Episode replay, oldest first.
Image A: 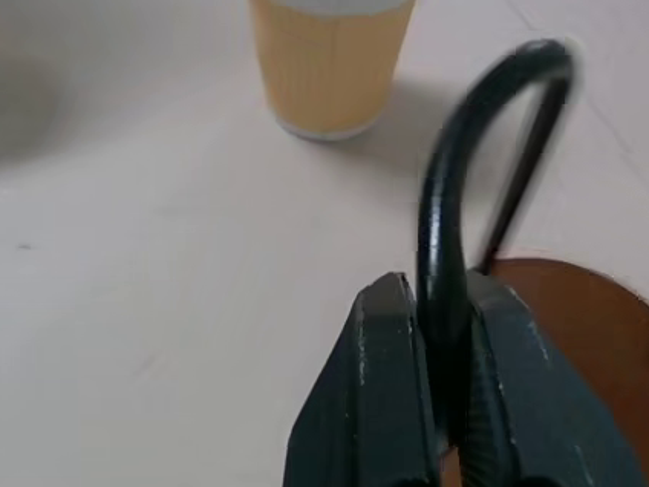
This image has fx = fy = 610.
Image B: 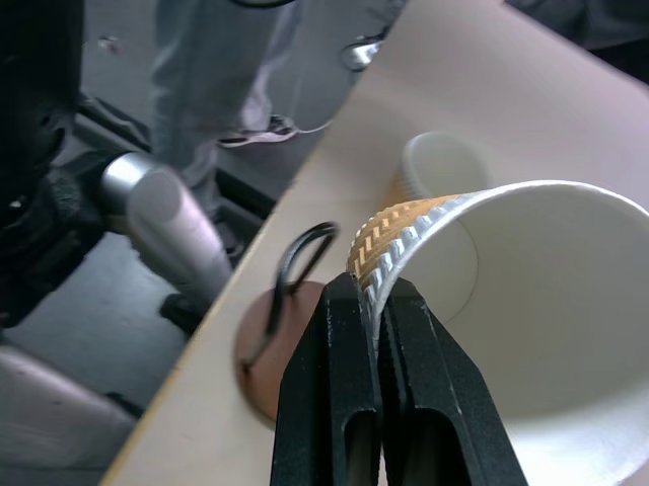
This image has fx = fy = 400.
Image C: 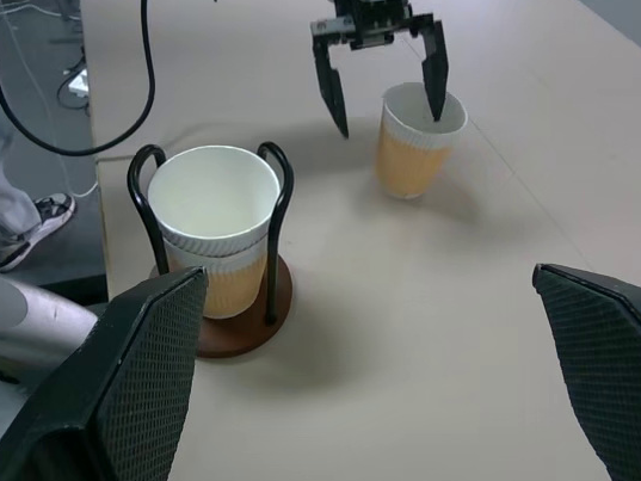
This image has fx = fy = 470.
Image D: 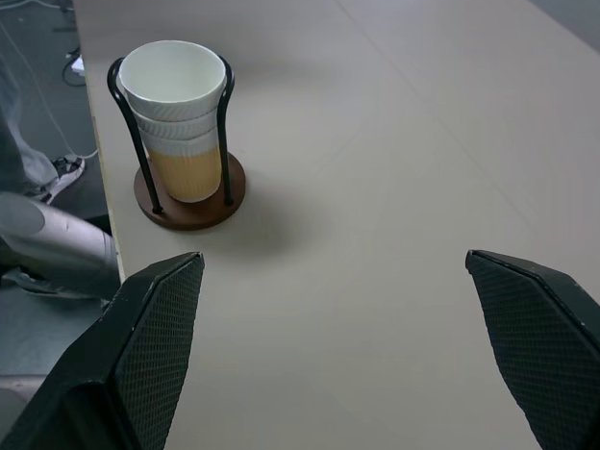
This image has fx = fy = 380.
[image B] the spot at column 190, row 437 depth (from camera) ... 25.0 centimeters.
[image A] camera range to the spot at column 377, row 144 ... 26.9 centimeters.
